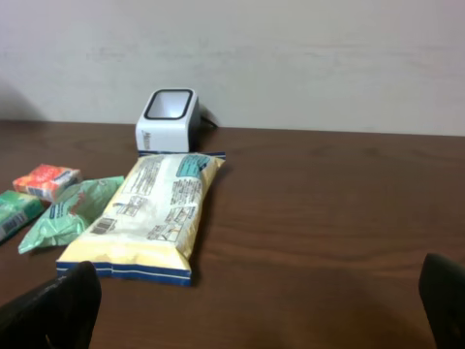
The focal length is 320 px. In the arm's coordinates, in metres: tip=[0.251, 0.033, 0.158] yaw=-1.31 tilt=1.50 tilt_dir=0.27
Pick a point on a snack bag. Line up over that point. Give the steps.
Snack bag: at (137, 242)
Where the gripper would land: below the image
Error right in the image ≈ -0.120 m
Error up in the image ≈ 0.164 m
Image right, in the arm's axes = (cos(yaw), sin(yaw)) = (cos(-1.31), sin(-1.31)) = (0.258, -0.966)
Image up, in the arm's axes = (-sin(yaw), cos(yaw)) = (0.966, 0.258)
Move = error right · image right + error up · image up = -0.120 · (0.258, -0.966) + 0.164 · (0.966, 0.258) = (0.127, 0.158) m
Target = tip + move = (0.251, 0.033) + (0.127, 0.158) = (0.378, 0.191) m
Length of the move = √(0.127² + 0.158²) = 0.203 m
Lined up before moving (within 0.02 m)? 0.203 ≥ 0.02, so no
